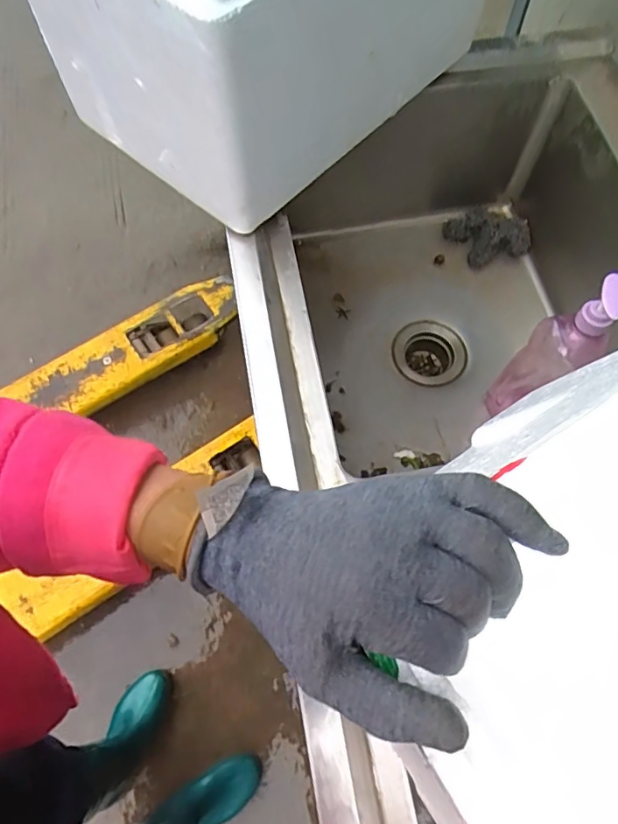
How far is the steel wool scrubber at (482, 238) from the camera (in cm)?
93.1
